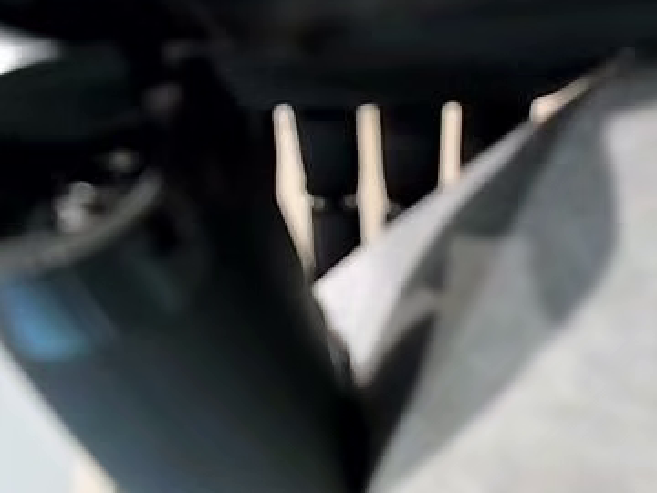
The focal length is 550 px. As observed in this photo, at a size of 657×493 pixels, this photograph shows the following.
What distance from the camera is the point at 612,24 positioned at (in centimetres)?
5.5

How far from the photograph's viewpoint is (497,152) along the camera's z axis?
86 mm

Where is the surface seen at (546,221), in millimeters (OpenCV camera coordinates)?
(30, -3, 73)

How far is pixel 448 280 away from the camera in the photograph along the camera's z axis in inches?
3.38

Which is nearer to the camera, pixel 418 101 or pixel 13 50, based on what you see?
pixel 13 50

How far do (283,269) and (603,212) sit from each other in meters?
0.041

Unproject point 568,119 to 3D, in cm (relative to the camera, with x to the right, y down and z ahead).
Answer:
(3.5, -1.8, 7.5)

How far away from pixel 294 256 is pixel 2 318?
1.23 inches

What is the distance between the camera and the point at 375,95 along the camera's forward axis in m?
0.070

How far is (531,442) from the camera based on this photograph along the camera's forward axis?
6.7 centimetres

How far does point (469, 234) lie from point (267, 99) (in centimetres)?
3.7

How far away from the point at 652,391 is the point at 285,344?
0.144 feet

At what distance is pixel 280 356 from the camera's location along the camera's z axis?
0.073 m

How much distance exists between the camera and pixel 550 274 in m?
0.071

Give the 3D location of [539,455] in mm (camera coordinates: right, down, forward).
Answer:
(26, 26, 66)

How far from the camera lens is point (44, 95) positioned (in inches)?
2.13

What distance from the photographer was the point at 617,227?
0.065m

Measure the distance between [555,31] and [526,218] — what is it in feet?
0.092

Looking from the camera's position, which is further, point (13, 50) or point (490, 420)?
point (490, 420)
